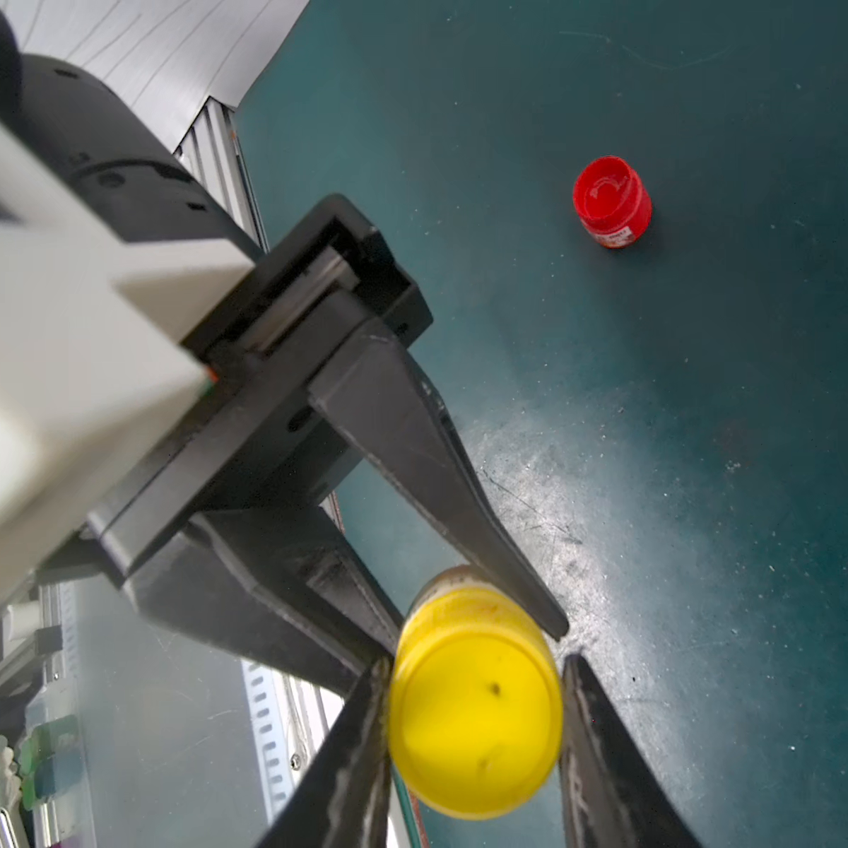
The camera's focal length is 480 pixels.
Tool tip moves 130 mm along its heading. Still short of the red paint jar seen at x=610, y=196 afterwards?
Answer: yes
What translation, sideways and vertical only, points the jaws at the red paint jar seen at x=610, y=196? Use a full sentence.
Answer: Aiming the tool tip at the red paint jar seen at x=610, y=196 without moving forward requires 70 mm right and 73 mm up.
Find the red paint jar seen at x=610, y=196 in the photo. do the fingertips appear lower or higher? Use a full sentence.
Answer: The fingertips are lower in the photo.
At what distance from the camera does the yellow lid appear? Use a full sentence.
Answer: The distance from the camera to the yellow lid is 77 mm.
